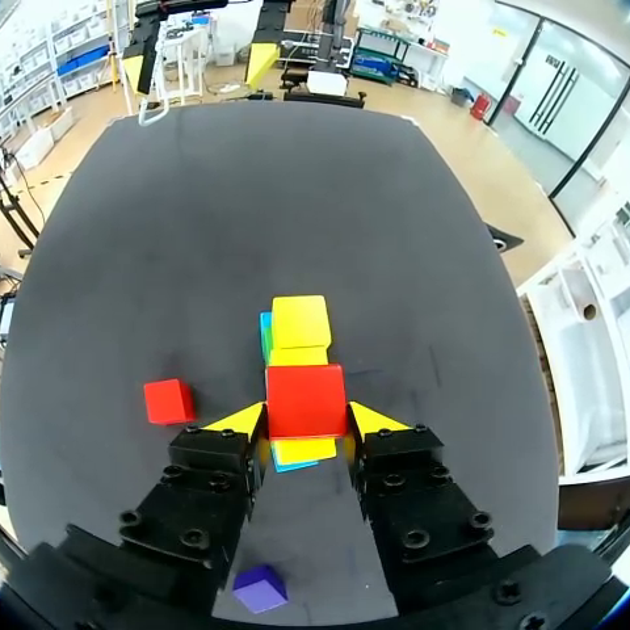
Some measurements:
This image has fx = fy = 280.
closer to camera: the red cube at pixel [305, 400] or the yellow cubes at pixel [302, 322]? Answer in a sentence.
Checking the red cube at pixel [305, 400] against the yellow cubes at pixel [302, 322], the one with less depth is the red cube.
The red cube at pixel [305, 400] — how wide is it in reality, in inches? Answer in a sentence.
The breadth of the red cube at pixel [305, 400] is about 1.3 inches.
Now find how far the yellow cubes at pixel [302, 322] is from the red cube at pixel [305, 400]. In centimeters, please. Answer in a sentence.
The yellow cubes at pixel [302, 322] lies at a distance from the red cube at pixel [305, 400] of about 5.3 centimeters.
